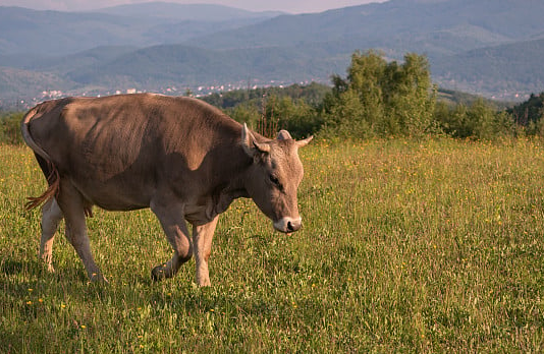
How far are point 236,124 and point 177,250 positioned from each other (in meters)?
1.78

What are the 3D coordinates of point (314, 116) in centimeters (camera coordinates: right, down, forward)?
(455, -652, 7314)

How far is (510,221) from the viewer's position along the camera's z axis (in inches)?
449

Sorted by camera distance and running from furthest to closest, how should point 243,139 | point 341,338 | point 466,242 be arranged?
point 466,242, point 243,139, point 341,338

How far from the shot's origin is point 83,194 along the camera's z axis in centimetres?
909

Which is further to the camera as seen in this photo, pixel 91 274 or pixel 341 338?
pixel 91 274

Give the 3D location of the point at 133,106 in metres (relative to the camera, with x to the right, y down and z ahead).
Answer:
(-1.79, -0.92, 8.80)

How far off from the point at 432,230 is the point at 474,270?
2030mm

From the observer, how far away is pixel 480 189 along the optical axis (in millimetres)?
14098

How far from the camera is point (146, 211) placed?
518 inches

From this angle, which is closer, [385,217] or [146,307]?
[146,307]

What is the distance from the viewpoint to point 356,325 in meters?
7.05

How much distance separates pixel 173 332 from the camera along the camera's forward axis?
6.82m

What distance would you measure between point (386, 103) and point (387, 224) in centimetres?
6701

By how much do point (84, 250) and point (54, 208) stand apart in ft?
3.40

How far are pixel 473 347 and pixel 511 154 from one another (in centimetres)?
1410

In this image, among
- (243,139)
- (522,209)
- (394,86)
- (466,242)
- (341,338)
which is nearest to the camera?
(341,338)

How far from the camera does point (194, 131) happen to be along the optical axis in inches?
333

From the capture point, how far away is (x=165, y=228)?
823cm

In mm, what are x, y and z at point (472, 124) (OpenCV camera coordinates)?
(21330, -5588, 72403)

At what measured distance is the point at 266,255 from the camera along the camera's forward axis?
9.79 metres

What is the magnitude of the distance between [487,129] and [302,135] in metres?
19.2

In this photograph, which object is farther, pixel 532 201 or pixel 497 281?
pixel 532 201
